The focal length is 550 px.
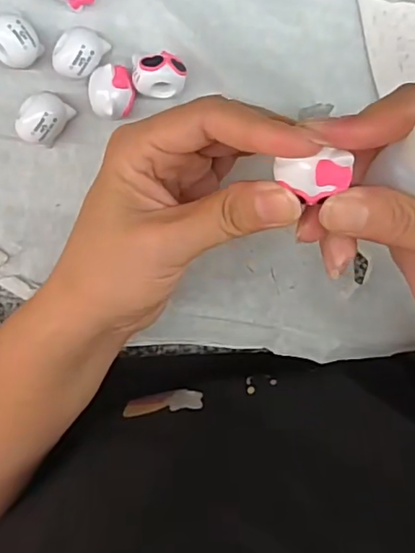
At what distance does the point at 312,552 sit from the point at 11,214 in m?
0.195

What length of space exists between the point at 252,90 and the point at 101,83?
0.076 metres

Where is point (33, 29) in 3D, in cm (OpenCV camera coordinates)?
(-8.4, -12.0, 24.8)

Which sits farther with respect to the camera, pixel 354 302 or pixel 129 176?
pixel 354 302

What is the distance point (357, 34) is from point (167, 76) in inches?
4.04

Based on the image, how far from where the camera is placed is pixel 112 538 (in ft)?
0.732

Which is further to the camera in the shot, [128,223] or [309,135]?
[128,223]

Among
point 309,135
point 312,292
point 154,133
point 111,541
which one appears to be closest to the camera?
point 309,135

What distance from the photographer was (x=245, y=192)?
182mm

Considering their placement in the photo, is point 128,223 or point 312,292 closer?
point 128,223

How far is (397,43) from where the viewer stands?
0.873 feet

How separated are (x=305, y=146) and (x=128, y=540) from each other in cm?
15.9

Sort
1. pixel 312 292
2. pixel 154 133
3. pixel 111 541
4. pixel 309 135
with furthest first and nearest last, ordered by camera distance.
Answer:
pixel 312 292, pixel 111 541, pixel 154 133, pixel 309 135

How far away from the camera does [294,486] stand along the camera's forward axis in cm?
24.2

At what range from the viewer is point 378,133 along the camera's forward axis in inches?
6.59

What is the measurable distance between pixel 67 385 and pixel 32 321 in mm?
37

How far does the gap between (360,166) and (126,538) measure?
16.2 cm

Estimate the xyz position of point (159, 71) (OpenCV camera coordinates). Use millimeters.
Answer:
(-23, -96, 243)

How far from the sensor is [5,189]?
26.7 centimetres

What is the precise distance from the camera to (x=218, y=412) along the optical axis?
283 mm

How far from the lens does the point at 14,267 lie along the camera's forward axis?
0.906 ft

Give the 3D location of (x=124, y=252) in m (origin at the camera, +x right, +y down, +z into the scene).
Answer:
(-0.029, -0.009, 0.192)

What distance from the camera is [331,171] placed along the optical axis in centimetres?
17.0
